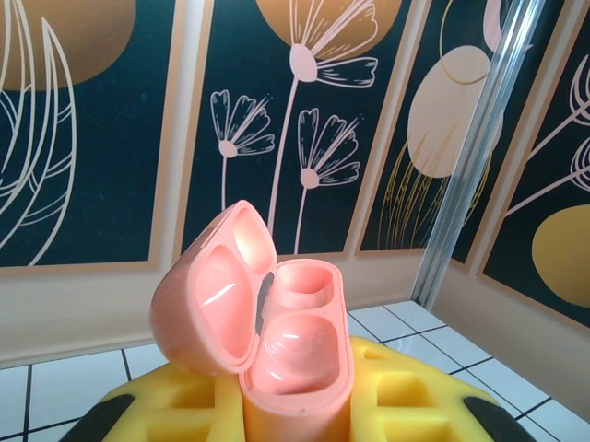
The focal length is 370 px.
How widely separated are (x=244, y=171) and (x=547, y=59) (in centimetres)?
59.7

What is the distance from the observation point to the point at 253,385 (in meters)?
0.065

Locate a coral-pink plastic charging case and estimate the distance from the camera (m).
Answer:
(297, 354), 0.073 m

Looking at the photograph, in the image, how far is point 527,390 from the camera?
588 mm

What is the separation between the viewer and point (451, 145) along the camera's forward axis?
744 mm

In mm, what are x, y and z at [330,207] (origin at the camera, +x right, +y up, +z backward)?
(65, 27, -633)

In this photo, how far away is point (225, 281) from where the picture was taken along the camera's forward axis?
0.075m

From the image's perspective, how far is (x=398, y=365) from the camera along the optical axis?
7.4cm

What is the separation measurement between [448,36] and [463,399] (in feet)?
2.332

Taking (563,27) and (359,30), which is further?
(563,27)

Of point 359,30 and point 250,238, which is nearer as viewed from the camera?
point 250,238

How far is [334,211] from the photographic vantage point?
642mm

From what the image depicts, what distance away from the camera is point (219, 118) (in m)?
0.476

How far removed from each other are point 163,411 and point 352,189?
60.5cm

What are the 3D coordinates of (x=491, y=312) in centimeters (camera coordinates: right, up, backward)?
(40.7, -18.4, -74.2)

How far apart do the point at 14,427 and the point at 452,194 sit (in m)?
0.802

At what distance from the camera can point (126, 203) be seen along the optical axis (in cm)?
45.4
